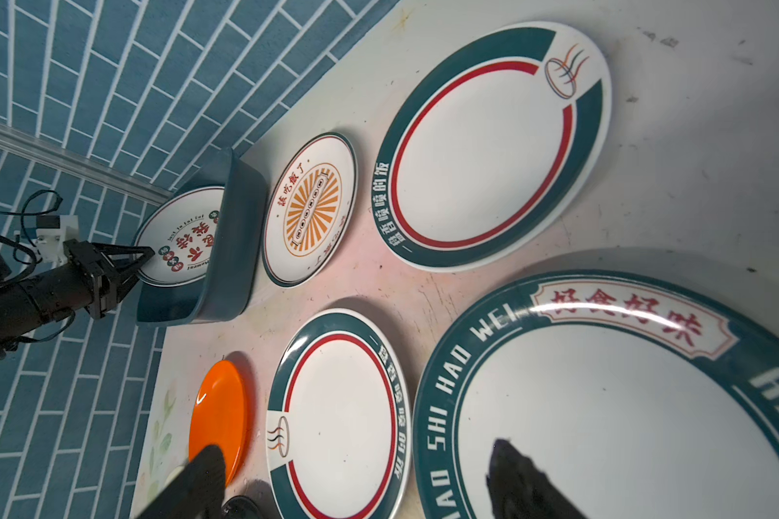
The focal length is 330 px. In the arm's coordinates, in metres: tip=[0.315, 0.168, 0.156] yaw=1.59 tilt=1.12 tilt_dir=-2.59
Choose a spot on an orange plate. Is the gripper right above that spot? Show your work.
Orange plate: pixel (221, 408)
Spot straight below the gripper: (530, 443)
Gap right in the picture ≈ -0.382 m
Gap up in the picture ≈ 0.031 m
Picture right, in the arm's axes = (cos(yaw), sin(yaw)) = (cos(1.59), sin(1.59)) = (-0.019, 1.000)
Picture up, in the arm's axes = (-sin(yaw), cos(yaw)) = (-1.000, -0.019)
Move = gap right × picture right + gap up × picture up = -0.382 × (-0.019, 1.000) + 0.031 × (-1.000, -0.019) = (-0.024, -0.383) m
New position = tip + move = (0.315, 0.168) + (-0.024, -0.383) = (0.291, -0.215) m
Distance to move = √((-0.024)² + (-0.383)²) = 0.384 m
Lined up (within 0.02 m)? 0.384 ≥ 0.02, so no
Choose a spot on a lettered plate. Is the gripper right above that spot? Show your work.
Lettered plate: pixel (650, 396)
Spot straight below the gripper: (530, 443)
Gap right in the picture ≈ 0.058 m
Gap up in the picture ≈ 0.020 m
Picture right, in the arm's axes = (cos(yaw), sin(yaw)) = (cos(1.59), sin(1.59)) = (-0.019, 1.000)
Picture up, in the arm's axes = (-sin(yaw), cos(yaw)) = (-1.000, -0.019)
Move = gap right × picture right + gap up × picture up = 0.058 × (-0.019, 1.000) + 0.020 × (-1.000, -0.019) = (-0.021, 0.058) m
New position = tip + move = (0.315, 0.168) + (-0.021, 0.058) = (0.294, 0.226) m
Distance to move = √((-0.021)² + 0.058²) = 0.062 m
Lined up (within 0.02 m)? 0.062 ≥ 0.02, so no
